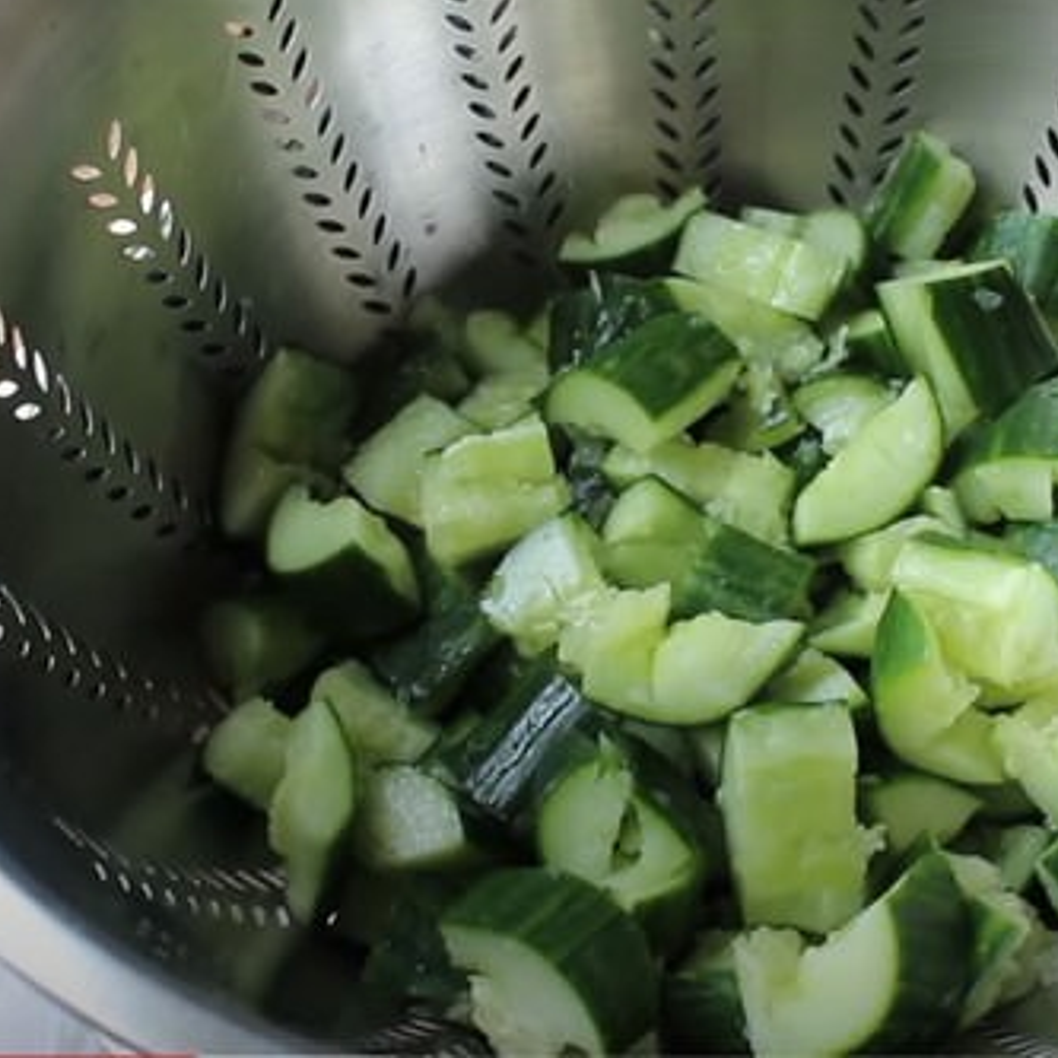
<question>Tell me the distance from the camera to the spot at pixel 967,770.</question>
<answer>roughly 46.5 cm</answer>
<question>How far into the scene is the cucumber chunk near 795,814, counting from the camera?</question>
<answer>roughly 44.7 cm</answer>
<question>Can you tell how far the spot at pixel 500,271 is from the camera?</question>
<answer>roughly 55.0 cm</answer>
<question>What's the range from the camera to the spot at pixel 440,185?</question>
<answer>roughly 53.5 cm</answer>
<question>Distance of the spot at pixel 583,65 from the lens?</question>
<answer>roughly 52.7 cm</answer>
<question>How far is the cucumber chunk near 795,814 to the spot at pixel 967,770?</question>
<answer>roughly 3.5 cm</answer>
